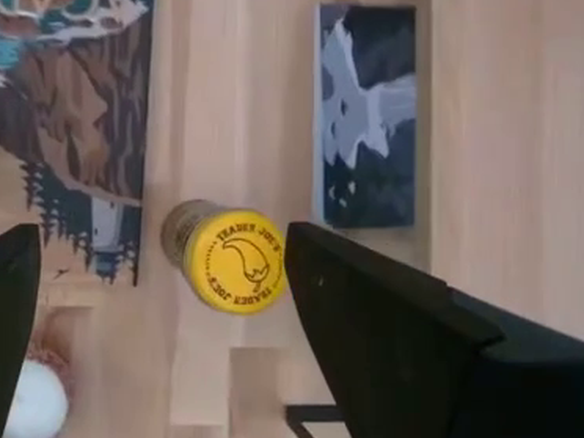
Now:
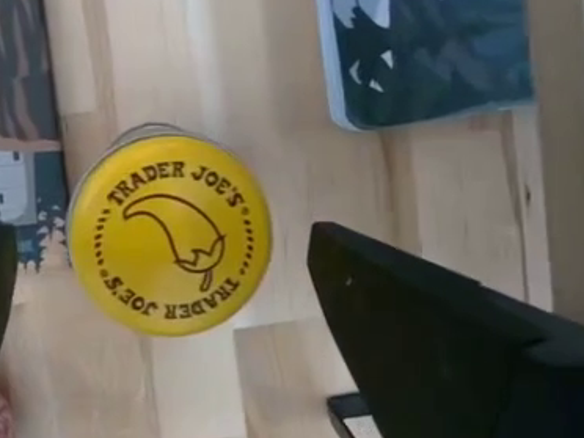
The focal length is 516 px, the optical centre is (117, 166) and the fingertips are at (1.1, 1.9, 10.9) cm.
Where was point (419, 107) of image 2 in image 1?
[367, 220]
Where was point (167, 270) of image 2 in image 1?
[239, 278]
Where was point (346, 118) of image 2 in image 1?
[323, 219]
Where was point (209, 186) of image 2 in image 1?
[265, 239]
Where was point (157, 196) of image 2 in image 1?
[240, 239]
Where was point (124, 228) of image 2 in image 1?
[222, 253]
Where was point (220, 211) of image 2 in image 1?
[269, 252]
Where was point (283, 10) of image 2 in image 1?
[293, 145]
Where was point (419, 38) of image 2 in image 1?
[371, 179]
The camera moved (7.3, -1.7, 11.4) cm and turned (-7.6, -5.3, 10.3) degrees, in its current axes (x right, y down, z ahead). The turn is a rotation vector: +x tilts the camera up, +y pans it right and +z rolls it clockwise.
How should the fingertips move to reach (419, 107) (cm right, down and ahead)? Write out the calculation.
Match in image 1: (367, 220)
Lens distortion: small
Corrected for the turn = (367, 220) rotated by (7.6, 5.3, -10.3) degrees = (429, 100)
Shift in x = 429 - 419 = 10 px
Pixels from centre = 429 - 117 = 312 px
Depth = (focal length * move right - pixels from centre * move ahead) / shift = (516 * 7.3 - 312 * 11.4) / 10 = (3766.8 - 3556.8) / 10 = 210 / 10 = 21.0 cm
Right of the camera = (x - centre x) * depth / focal length = (419 - 117) * 21.0 / 516 = 12.3 cm
Down from the camera = (y - centre y) * depth / focal length = (107 - 166) * 21.0 / 516 = -2.4 cm
From the fingertips = (right, down, depth) - fingertips = (12.3, -2.4, 21.0) - (1.1, 1.9, 10.9) = (11.2, -4.3, 10.1) cm
Between the fingers? no
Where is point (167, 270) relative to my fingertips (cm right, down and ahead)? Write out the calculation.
Match in image 1: (239, 278)
Lens distortion: small
Corrected for the turn = (239, 278) rotated by (7.6, 5.3, -10.3) degrees = (300, 182)
Shift in x = 300 - 167 = 133 px
Pixels from centre = 300 - 117 = 183 px
Depth = (focal length * move right - pixels from centre * move ahead) / shift = (516 * 7.3 - 183 * 11.4) / 133 = (3766.8 - 2086.2) / 133 = 1680.6 / 133 = 12.6 cm
Right of the camera = (x - centre x) * depth / focal length = (167 - 117) * 12.6 / 516 = 1.2 cm
Down from the camera = (y - centre y) * depth / focal length = (270 - 166) * 12.6 / 516 = 2.5 cm
From the fingertips = (right, down, depth) - fingertips = (1.2, 2.5, 12.6) - (1.1, 1.9, 10.9) = (0.1, 0.6, 1.7) cm
Between the fingers? maybe
